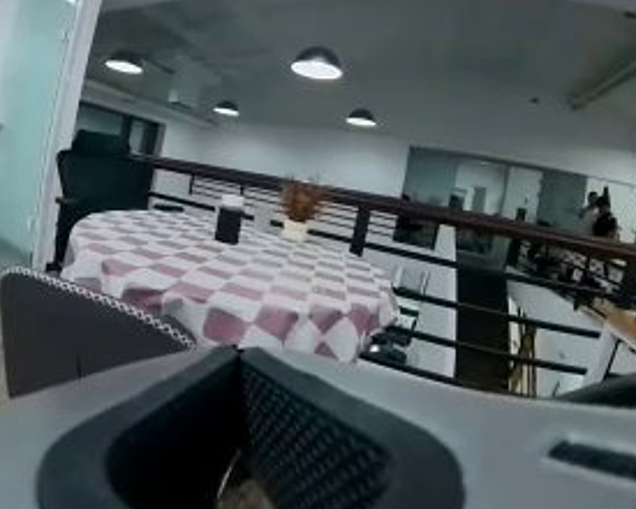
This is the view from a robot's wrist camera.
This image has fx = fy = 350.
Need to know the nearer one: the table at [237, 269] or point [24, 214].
The table at [237, 269] is closest.
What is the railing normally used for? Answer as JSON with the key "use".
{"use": "keeping people from falling over the edge"}
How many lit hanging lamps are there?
Four lamps
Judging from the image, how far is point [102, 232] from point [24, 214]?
Close to 184 cm.
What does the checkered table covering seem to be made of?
Fabric
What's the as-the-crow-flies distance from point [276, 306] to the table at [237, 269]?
Close to 21 cm.
